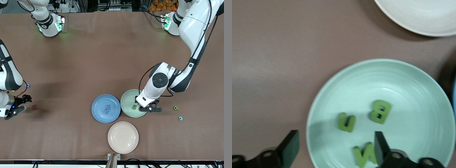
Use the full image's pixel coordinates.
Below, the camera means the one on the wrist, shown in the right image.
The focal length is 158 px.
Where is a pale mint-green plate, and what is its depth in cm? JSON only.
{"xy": [418, 84], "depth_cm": 21.6}
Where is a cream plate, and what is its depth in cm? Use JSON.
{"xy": [426, 6], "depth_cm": 22.3}
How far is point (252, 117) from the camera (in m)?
0.23
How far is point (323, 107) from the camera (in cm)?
22.0
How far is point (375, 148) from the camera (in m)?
0.15
